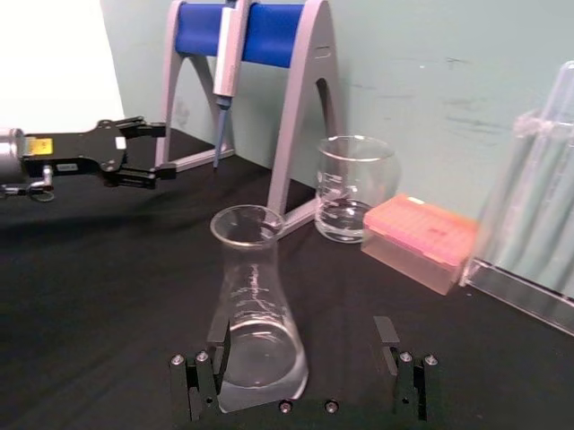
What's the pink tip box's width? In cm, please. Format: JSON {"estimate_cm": 11.6}
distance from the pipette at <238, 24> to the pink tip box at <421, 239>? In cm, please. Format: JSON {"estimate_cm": 33.0}
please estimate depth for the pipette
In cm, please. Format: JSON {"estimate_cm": 42.2}
